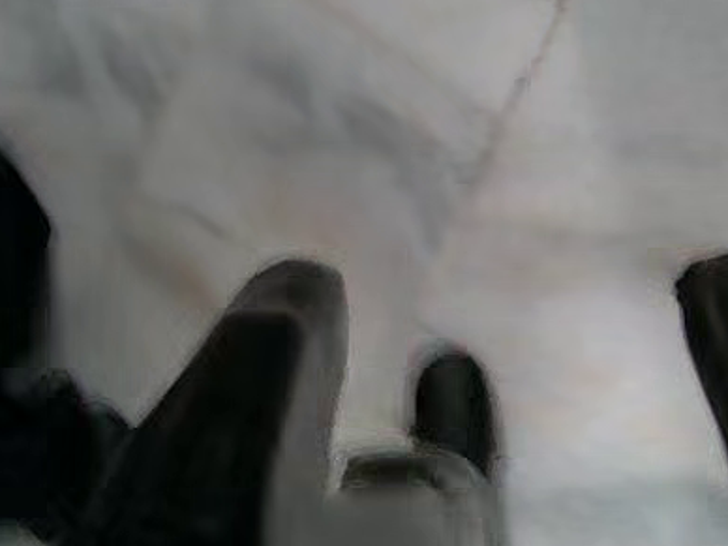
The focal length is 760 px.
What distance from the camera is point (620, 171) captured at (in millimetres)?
616

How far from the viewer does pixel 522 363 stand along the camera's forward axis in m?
0.65

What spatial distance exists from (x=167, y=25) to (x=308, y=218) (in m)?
0.23

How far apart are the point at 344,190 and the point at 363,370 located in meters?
0.16

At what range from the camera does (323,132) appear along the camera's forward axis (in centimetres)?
65.3

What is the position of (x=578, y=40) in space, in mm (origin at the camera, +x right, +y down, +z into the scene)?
(179, -194, 605)

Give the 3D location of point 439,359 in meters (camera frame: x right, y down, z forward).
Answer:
(0.067, 0.074, 0.661)

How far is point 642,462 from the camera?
24.63 inches

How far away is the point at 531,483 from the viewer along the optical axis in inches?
25.48

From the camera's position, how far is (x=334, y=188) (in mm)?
655

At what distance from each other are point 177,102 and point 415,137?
22.5 cm

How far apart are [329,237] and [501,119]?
180mm

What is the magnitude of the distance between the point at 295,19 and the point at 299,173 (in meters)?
0.14

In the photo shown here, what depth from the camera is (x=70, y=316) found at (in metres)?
0.76

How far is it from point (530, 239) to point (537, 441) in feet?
0.56

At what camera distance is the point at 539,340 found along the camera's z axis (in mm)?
645

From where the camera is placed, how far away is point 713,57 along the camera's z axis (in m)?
0.59

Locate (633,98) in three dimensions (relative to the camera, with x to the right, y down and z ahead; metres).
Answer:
(0.224, -0.145, 0.604)
